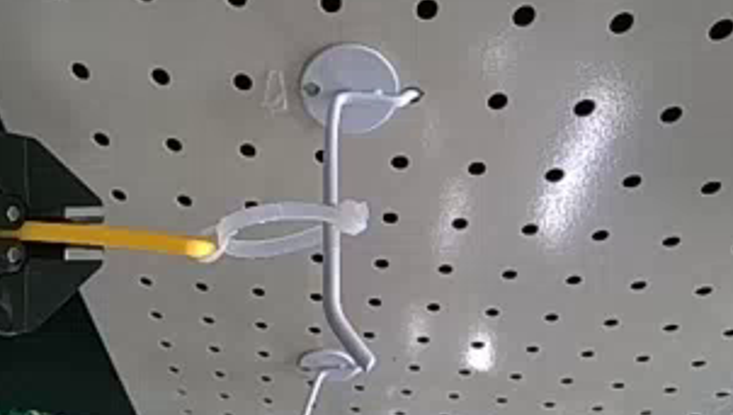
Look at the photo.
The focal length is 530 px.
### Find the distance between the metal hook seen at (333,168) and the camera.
6.0 inches

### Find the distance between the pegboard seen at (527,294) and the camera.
10.1 inches

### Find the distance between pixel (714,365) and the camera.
11.6 inches

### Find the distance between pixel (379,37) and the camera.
6.7 inches

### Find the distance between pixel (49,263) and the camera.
4.9 inches

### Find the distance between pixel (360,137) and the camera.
7.8 inches

